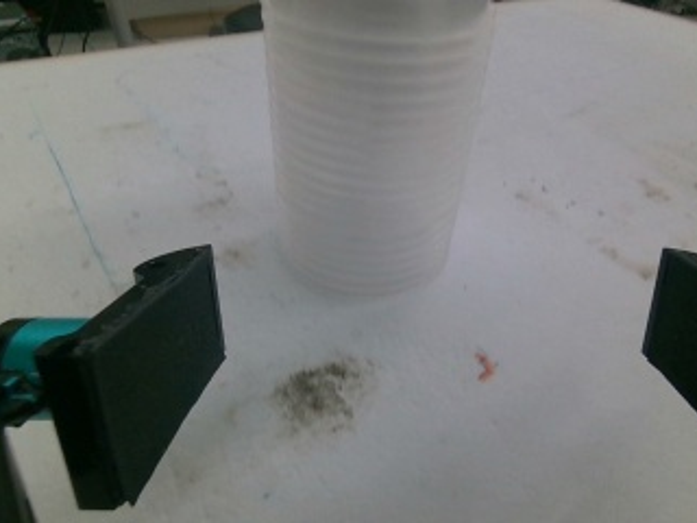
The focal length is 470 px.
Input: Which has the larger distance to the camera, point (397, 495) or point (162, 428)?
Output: point (397, 495)
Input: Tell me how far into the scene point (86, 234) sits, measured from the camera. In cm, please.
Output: 20.2 centimetres
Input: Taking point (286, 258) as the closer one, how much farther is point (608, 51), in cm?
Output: 23.8 centimetres
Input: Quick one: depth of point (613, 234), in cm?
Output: 21.0 centimetres
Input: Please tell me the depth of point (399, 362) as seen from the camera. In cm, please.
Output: 15.4 centimetres
